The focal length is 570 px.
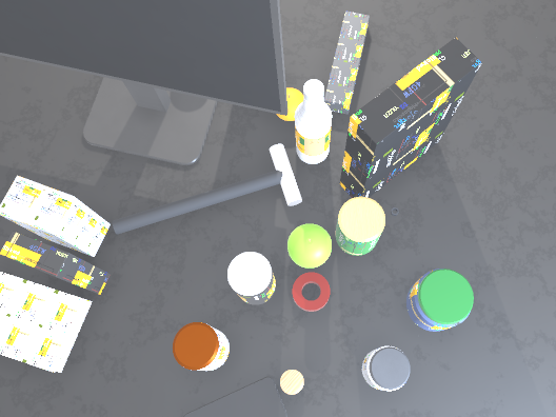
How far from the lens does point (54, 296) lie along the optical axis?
962mm

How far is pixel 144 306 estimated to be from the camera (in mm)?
975

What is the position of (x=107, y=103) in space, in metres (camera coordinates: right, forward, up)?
(-0.312, 1.073, 0.194)

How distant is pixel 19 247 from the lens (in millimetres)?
829

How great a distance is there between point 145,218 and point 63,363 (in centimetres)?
26.2

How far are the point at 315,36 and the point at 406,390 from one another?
668 millimetres

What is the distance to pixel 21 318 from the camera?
0.95m

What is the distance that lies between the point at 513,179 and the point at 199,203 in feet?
1.83

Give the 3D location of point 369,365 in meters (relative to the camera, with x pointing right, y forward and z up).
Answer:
(0.133, 0.837, -0.228)

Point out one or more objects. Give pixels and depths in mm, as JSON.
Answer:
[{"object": "can", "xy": [359, 225], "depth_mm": 881}, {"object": "box", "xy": [54, 216], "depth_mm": 851}, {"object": "monitor", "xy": [108, 26], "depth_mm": 790}, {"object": "hammer", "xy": [220, 195], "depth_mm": 997}]

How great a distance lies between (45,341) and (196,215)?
306 millimetres

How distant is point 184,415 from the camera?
91.8 centimetres

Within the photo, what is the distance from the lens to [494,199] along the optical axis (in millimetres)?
994

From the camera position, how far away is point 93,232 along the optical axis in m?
0.96

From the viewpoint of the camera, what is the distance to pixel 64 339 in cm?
94.2
